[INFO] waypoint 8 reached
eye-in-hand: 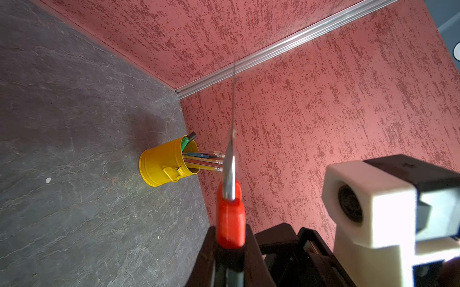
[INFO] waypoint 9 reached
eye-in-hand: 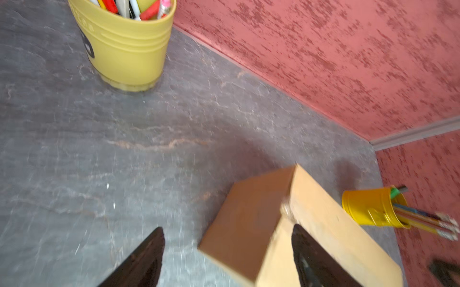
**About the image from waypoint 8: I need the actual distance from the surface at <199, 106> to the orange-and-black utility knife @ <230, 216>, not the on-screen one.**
0.697 m.

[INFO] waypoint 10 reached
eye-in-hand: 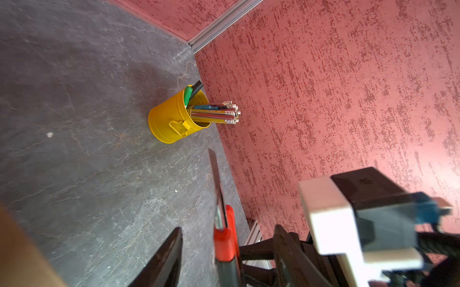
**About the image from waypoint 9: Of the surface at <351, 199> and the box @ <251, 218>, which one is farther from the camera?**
The surface at <351, 199>.

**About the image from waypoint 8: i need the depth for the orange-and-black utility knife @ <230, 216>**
0.068 m.

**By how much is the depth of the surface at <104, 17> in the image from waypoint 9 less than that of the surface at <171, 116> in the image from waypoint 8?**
0.412 m.

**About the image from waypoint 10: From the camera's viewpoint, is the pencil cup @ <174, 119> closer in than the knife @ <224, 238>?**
No.

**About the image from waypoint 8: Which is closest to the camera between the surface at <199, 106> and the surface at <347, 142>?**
The surface at <347, 142>.

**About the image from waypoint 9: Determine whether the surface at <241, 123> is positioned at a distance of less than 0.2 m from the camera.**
No.

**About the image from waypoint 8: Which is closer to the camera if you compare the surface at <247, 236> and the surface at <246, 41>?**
The surface at <247, 236>.

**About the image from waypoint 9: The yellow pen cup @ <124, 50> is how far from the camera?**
0.202 m.

